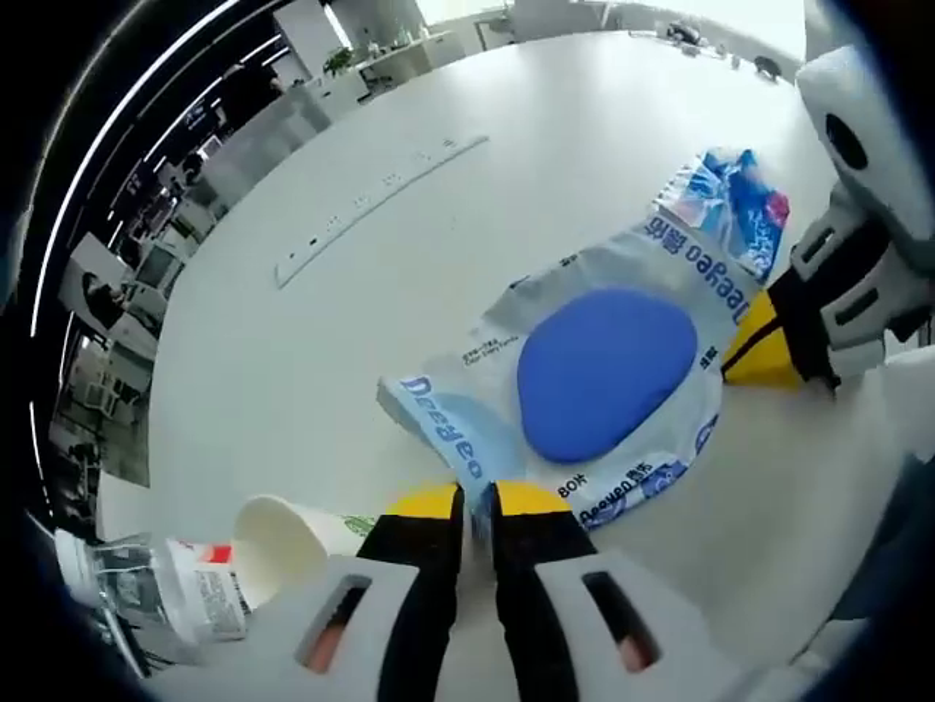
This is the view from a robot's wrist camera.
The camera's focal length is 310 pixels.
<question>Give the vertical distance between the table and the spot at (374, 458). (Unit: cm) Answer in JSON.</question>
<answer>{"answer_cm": 0.0}</answer>
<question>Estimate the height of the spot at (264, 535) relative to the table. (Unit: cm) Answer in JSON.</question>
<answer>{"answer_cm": 7.5}</answer>
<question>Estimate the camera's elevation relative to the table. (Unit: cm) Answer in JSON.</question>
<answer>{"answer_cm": 16.1}</answer>
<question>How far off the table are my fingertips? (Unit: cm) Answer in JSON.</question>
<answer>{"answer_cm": 3.3}</answer>
